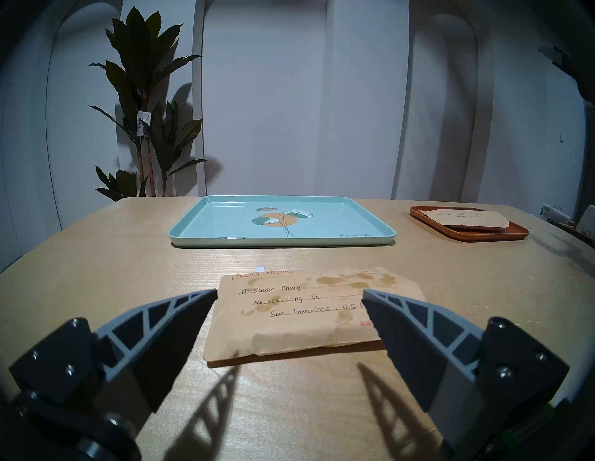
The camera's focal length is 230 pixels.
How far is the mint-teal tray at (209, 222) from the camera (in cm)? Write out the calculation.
Physical size ~ 34.4 cm
Edge pixels: (176, 221), (382, 221)
Size in pixels = 382 - 176 = 206 px
Depth = focal length * physical size / size in pixels = 230 * 34.4 / 206 = 38.4 cm
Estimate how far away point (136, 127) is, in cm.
103.1
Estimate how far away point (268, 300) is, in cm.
18.0
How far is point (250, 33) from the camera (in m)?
1.25
